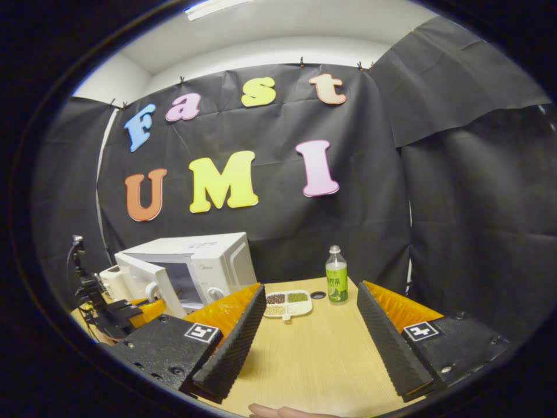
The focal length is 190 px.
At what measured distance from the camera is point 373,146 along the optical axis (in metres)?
0.741

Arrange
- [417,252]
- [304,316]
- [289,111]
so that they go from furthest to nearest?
[289,111], [417,252], [304,316]

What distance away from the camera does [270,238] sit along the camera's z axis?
0.807 metres

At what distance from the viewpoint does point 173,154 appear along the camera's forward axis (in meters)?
0.859

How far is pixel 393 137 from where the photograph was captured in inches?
28.08

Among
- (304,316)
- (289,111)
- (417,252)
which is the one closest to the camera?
(304,316)

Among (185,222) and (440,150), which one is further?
(185,222)

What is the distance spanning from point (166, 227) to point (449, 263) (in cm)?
130.7

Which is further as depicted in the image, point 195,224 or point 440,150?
point 195,224

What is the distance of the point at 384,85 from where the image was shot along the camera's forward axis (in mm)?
661

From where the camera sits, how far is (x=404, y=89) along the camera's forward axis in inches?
21.24

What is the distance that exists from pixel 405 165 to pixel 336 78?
708mm

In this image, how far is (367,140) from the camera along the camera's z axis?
75.0 cm

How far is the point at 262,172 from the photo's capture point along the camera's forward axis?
0.832 metres

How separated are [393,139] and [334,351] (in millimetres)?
973

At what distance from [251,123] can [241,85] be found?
13.52 inches

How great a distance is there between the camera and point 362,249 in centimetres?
76.0

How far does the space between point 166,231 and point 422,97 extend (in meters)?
1.408

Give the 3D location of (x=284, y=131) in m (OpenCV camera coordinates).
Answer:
(0.019, -0.424, 0.823)

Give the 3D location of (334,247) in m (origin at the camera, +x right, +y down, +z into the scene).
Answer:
(0.150, 0.119, 0.473)

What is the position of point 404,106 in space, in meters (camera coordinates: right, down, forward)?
(0.558, -0.555, 0.579)

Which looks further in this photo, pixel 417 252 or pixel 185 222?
pixel 185 222

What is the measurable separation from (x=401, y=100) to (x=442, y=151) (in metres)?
0.371
